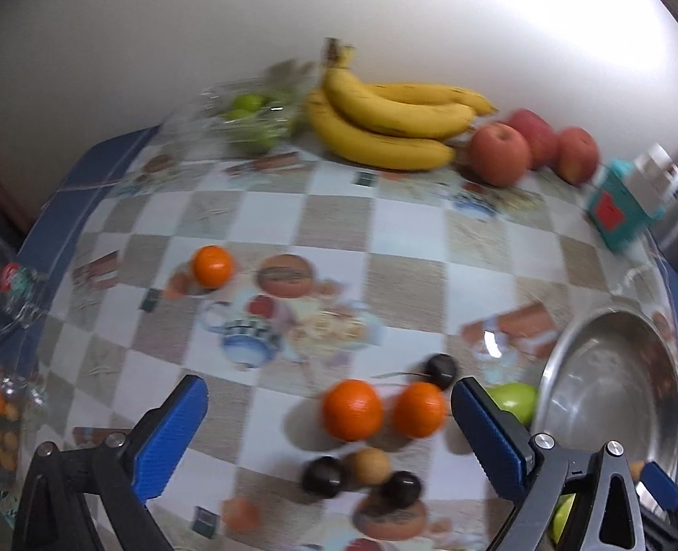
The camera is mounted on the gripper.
What is the depth value of pixel column 568, row 360? Roughly is fine.
0.18 metres
What's the camera's distance to pixel column 299, row 499? Roughly is fine.
0.15 metres
Give me the range from the camera to pixel column 149, row 302. Roughly is fine.
0.24 metres
Camera-to-pixel column 93, row 435 range? Roughly is fine.
0.17 metres
Pixel column 115, row 194 is how far from the camera? Roughly is fine.
0.32 metres
How far into the scene is pixel column 244, row 120, counting from the camera? Roughly is fine.
0.29 metres
